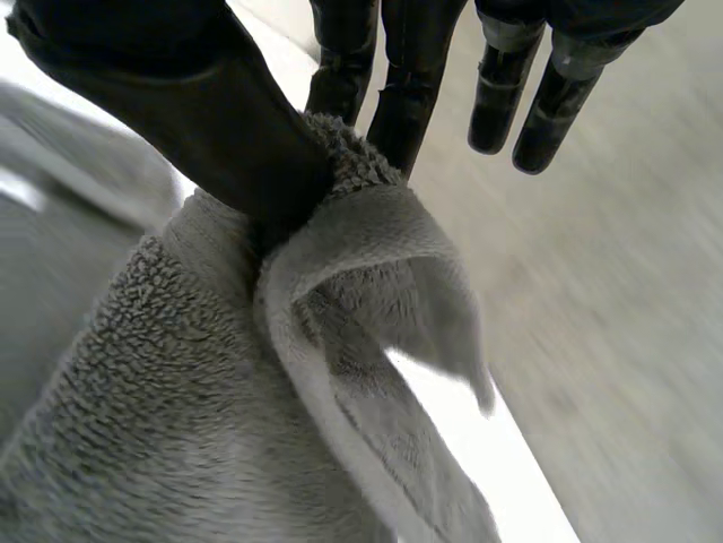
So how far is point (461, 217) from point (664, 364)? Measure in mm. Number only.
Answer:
331
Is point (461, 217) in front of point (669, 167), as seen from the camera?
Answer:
No
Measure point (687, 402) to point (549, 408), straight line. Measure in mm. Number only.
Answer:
156
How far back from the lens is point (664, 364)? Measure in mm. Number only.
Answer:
530
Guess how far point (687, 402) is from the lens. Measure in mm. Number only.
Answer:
514
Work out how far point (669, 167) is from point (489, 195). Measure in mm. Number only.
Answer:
226
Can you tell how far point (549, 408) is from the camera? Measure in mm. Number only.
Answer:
602
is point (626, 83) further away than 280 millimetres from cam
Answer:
Yes
